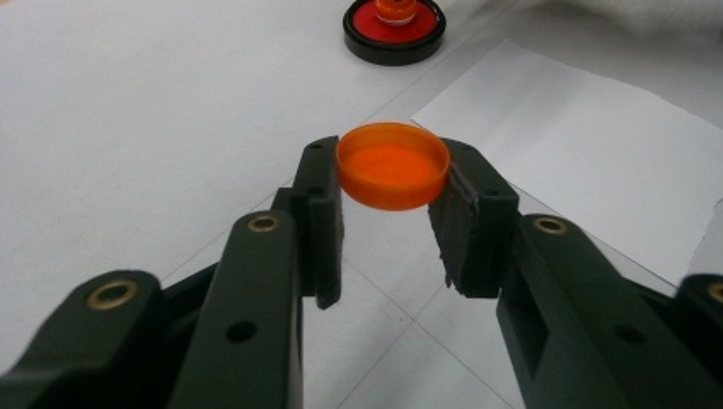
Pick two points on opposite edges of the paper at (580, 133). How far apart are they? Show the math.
Actual span ≈ 14.6 cm
Opposite edges: (474, 67), (709, 215)
Span in pixels = √((709 − 474)² + (215 − 67)²) = 278 px
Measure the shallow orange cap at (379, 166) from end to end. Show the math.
Actual span ≈ 3.0 cm
Opposite edges: (338, 166), (447, 166)
Span in pixels = 447 − 338 = 109 px
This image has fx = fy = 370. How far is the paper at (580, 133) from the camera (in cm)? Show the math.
Distance from the camera = focal length × actual span ÷ span in pixels = 370 × 14.6 ÷ 278 = 19.4 cm
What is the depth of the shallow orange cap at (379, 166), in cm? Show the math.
Distance from the camera = focal length × actual span ÷ span in pixels = 370 × 3.0 ÷ 109 = 10.2 cm
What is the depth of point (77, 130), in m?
0.214
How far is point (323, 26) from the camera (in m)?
0.265
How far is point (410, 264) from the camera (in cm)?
16.7
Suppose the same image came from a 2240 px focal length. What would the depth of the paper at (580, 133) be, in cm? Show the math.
Distance from the camera = focal length × actual span ÷ span in pixels = 2240 × 14.6 ÷ 278 = 117.6 cm
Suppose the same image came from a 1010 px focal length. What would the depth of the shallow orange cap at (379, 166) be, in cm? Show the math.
Distance from the camera = focal length × actual span ÷ span in pixels = 1010 × 3.0 ÷ 109 = 27.8 cm
